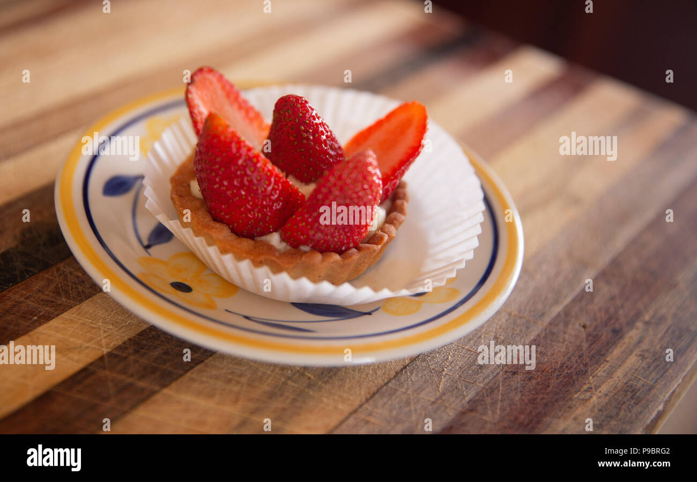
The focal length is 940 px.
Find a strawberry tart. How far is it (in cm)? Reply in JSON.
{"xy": [293, 182], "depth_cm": 33.3}
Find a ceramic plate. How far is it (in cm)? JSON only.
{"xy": [232, 309], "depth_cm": 30.4}
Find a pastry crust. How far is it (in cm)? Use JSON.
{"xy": [287, 257], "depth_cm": 31.2}
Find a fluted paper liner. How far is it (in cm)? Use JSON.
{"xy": [413, 242], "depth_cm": 35.1}
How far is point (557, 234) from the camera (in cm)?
37.9
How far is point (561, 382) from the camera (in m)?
0.314
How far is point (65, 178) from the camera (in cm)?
32.6
